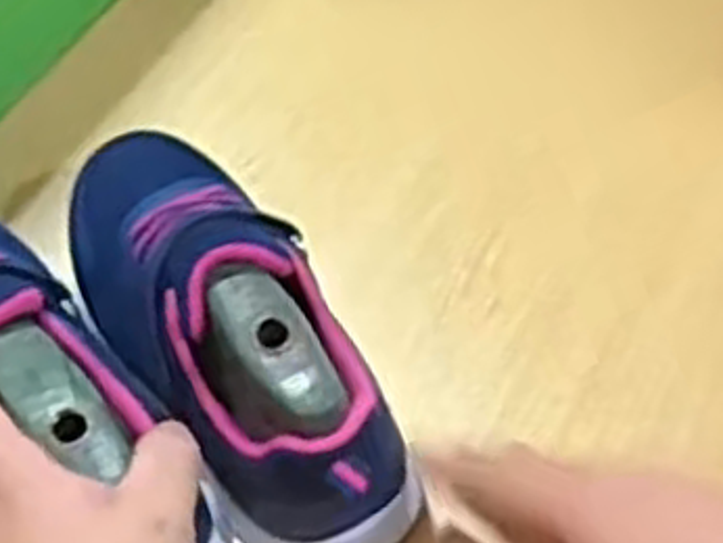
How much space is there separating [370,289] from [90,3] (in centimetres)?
22.8

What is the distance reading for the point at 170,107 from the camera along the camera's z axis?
707 millimetres

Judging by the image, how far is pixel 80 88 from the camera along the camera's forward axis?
0.711 meters

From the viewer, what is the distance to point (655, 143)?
658 millimetres

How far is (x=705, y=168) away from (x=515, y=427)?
17.3cm

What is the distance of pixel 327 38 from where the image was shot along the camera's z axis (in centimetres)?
71.2

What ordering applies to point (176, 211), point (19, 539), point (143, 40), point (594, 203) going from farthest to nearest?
point (143, 40) > point (594, 203) > point (176, 211) > point (19, 539)

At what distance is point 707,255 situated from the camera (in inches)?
24.08

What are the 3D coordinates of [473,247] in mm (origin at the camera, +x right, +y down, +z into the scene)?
(51, -11, 618)

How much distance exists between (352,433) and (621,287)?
0.174 m

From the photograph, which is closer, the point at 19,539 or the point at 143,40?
the point at 19,539

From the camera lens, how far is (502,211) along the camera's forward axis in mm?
626

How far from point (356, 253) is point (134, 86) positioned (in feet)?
0.560

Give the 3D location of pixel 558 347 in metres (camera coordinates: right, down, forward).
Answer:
(0.085, 0.033, 0.587)

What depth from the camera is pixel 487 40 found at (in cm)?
69.7

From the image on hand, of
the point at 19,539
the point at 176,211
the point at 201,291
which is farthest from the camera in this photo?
the point at 176,211

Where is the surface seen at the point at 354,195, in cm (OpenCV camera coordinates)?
(-0.3, -3.6, 64.4)

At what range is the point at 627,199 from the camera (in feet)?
2.072

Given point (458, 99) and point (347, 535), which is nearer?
point (347, 535)

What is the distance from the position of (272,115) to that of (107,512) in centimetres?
28.2

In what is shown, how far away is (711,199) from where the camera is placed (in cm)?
63.4

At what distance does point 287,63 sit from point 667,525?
0.358 m

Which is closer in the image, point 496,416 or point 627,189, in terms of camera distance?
point 496,416
